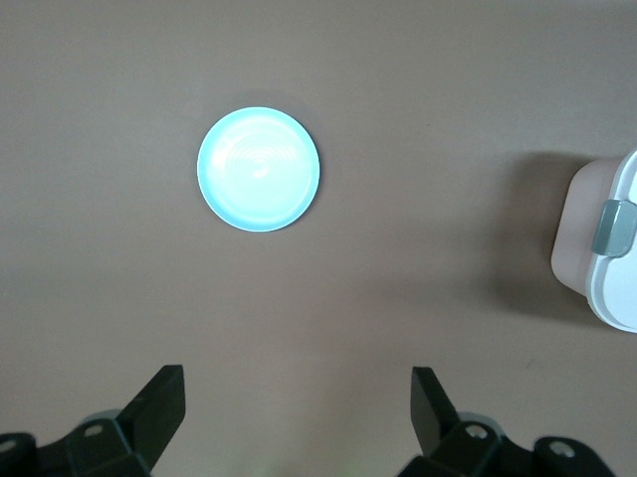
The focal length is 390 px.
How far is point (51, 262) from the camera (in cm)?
63.4
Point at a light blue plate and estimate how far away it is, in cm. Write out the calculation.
Position in the image: (257, 164)
Edge pixels: (258, 107), (258, 231)
Size in pixels = 231 - 107 = 124 px
Physical size ≈ 18.4 cm
Distance from the camera = focal length × physical size / size in pixels = 390 × 18.4 / 124 = 57.9 cm
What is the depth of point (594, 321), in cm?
61.5
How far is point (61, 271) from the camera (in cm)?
63.6
